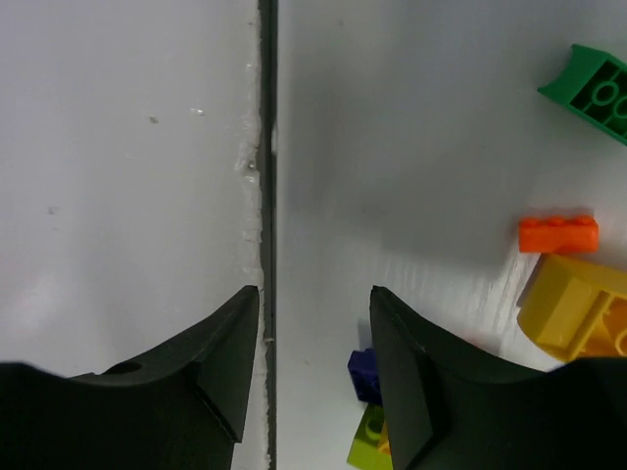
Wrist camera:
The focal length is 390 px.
Prompt: Please tell me the depth of point x=195, y=311 as seen from the camera. Round it. Write numbers in words.
Response: twenty-two centimetres

Prompt: From this vantage point, how far off is point x=554, y=267? Round it. Write numbers in words.
Response: thirteen centimetres

Prompt: What's the distance from my viewpoint to point x=194, y=94? Round it. Write numbers in words.
Response: seventeen centimetres

Prompt: In this picture, how far from the camera is point x=516, y=231? Round it. Write numbers in words.
Response: fourteen centimetres

